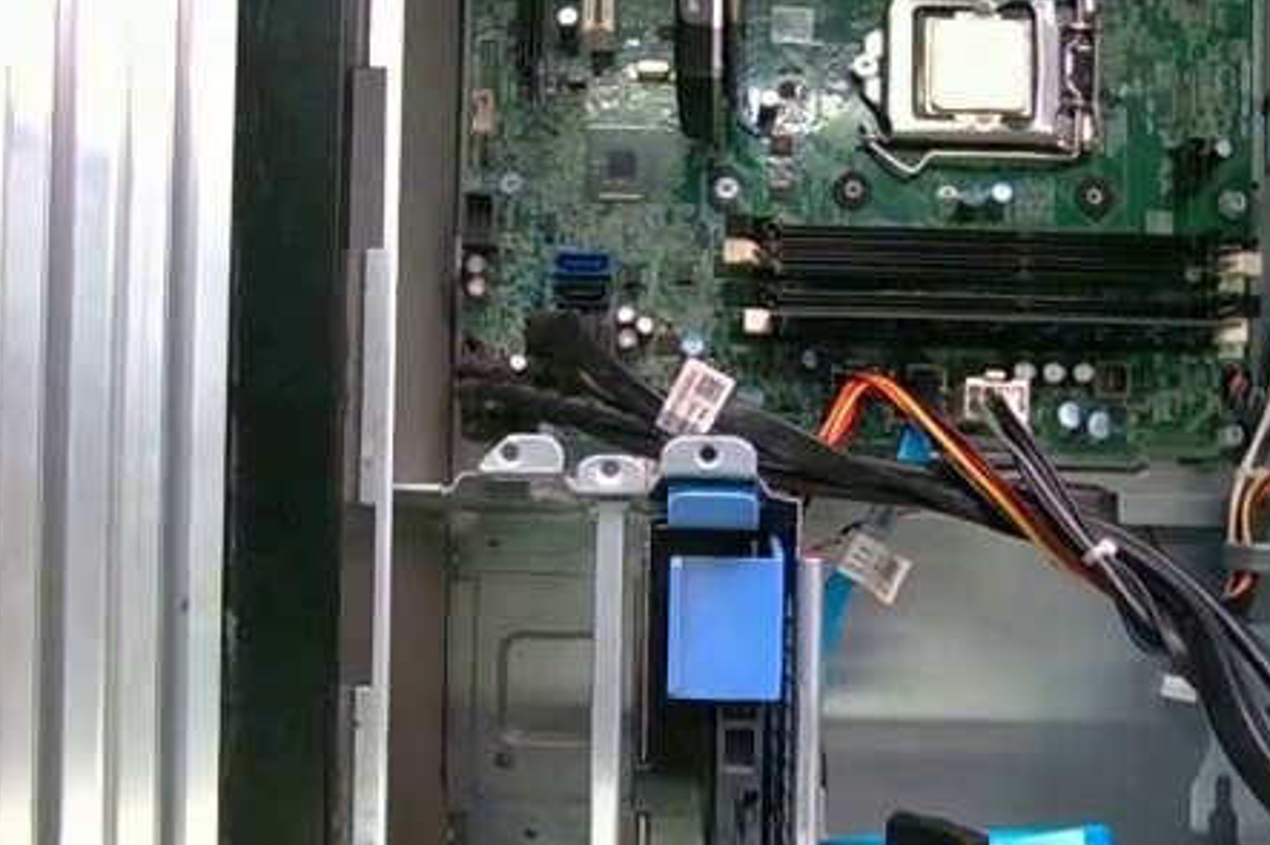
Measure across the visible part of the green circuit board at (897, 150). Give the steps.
True span ≈ 24.4 cm
Opposite edges: (465, 150), (1254, 150)
Span in pixels = 1254 − 465 = 789 px
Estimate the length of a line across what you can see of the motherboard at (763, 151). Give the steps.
True span ≈ 24.4 cm
Opposite edges: (465, 151), (1254, 151)
Span in pixels = 1254 − 465 = 789 px
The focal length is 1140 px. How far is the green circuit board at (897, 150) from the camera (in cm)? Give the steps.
Depth = focal length × true span / span in pixels = 1140 × 24.4 / 789 = 35.3 cm
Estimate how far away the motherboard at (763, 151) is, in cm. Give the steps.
Depth = focal length × true span / span in pixels = 1140 × 24.4 / 789 = 35.3 cm
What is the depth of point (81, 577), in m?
0.36
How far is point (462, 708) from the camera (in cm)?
35.8
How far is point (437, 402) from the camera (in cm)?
32.6
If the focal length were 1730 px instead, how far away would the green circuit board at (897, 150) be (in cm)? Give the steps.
Depth = focal length × true span / span in pixels = 1730 × 24.4 / 789 = 53.5 cm
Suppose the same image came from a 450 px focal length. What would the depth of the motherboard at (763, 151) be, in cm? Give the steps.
Depth = focal length × true span / span in pixels = 450 × 24.4 / 789 = 13.9 cm
